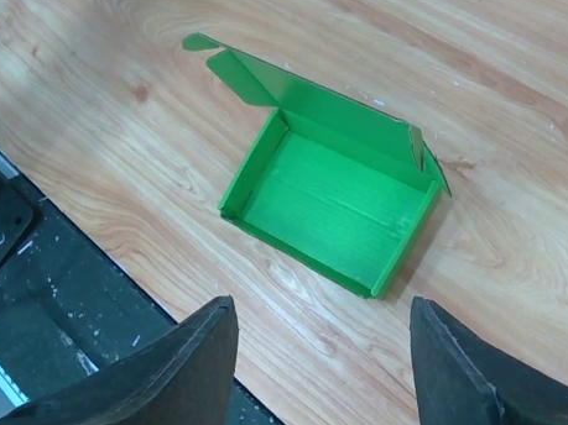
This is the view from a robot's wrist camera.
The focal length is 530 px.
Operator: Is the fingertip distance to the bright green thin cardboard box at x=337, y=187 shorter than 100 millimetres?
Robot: nope
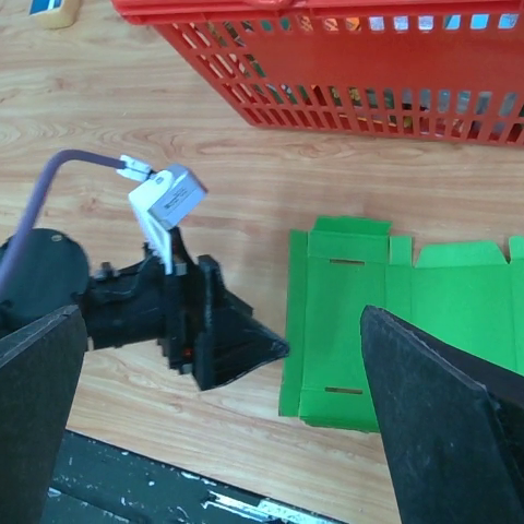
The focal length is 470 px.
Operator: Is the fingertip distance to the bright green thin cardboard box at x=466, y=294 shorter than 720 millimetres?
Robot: yep
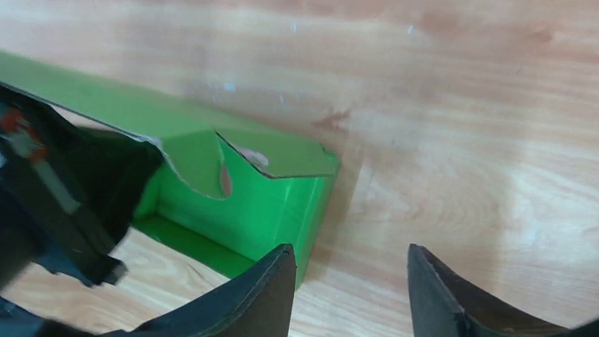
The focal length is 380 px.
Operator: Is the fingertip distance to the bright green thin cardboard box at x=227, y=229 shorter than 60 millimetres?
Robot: nope
